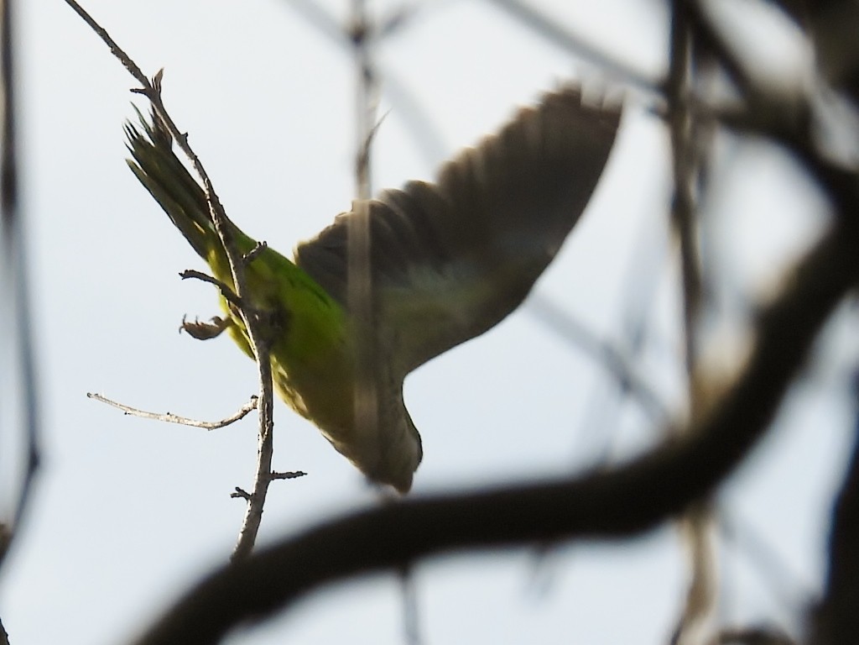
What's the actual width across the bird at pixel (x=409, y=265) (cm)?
22.0
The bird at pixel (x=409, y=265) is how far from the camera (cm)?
92.9
